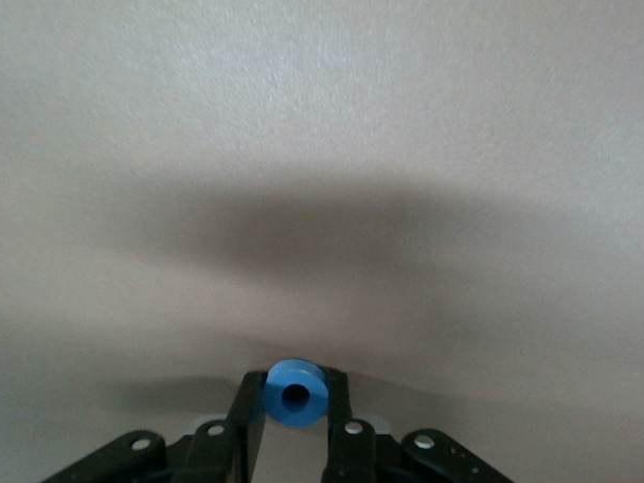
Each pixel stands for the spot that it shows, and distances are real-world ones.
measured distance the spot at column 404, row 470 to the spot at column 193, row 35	0.142 meters
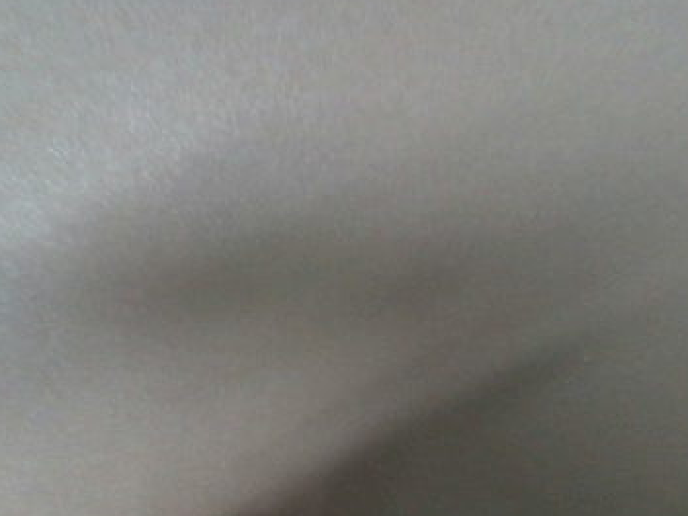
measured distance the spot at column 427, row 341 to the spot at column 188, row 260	0.052 meters
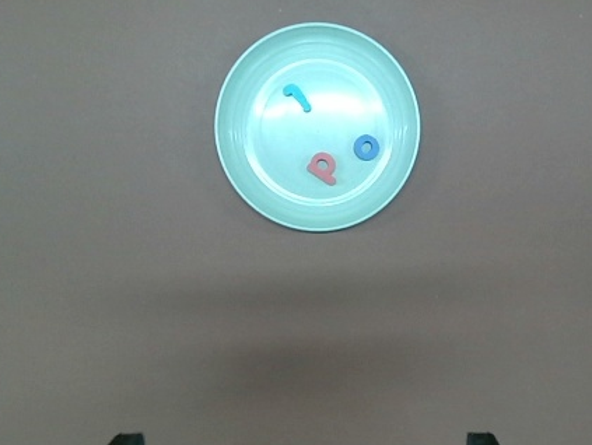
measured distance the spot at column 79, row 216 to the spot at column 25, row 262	0.074 meters
